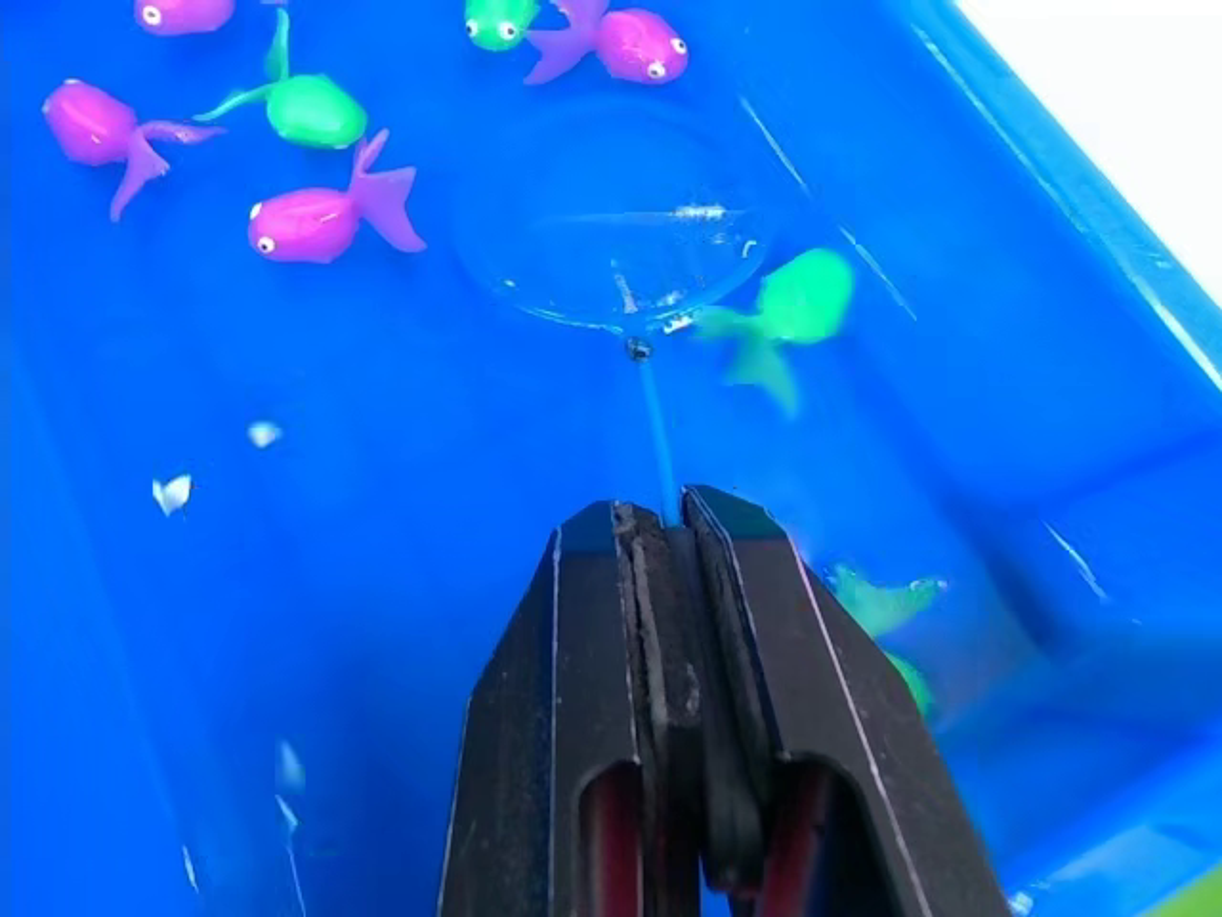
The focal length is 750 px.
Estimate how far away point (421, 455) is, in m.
0.159
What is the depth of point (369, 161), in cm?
18.1
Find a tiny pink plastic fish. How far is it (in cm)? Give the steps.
Location: (308, 224)
Opposite edges: (253, 209), (410, 189)
Size in pixels = √((410 - 253)² + (209 - 189)²) = 158 px
Real size ≈ 3.6 cm
Depth = focal length · real size / size in pixels = 750 · 3.6 / 158 = 17.1 cm
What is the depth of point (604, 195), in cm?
17.0
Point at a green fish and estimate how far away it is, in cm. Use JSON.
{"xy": [804, 297], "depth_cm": 16.6}
